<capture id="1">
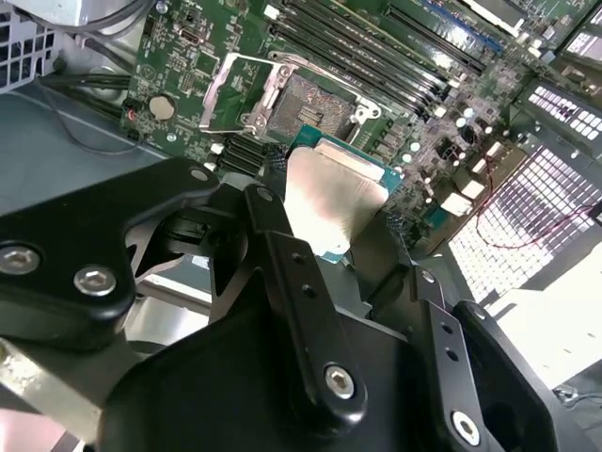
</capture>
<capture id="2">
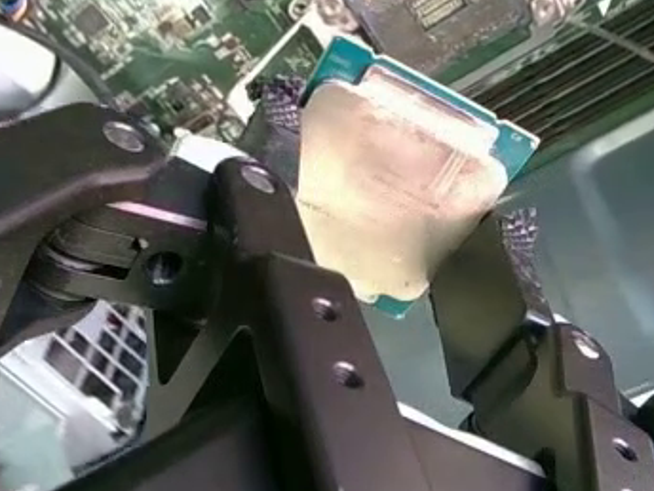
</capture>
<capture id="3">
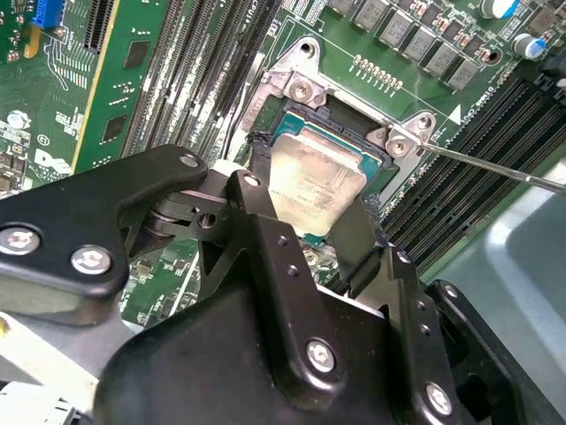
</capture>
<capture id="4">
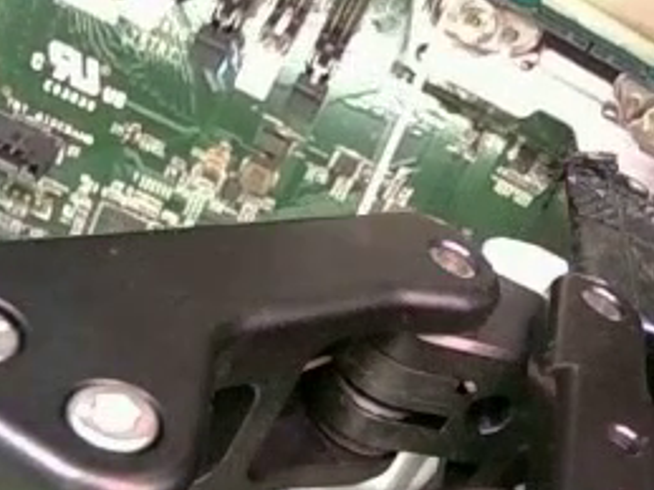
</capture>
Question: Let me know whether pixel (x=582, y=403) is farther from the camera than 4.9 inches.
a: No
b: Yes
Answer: a

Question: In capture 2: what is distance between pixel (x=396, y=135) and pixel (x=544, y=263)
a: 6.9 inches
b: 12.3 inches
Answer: a

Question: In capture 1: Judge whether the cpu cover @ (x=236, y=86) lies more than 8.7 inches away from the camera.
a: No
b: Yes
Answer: b

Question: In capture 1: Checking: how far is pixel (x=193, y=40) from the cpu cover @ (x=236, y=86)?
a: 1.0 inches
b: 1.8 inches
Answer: b

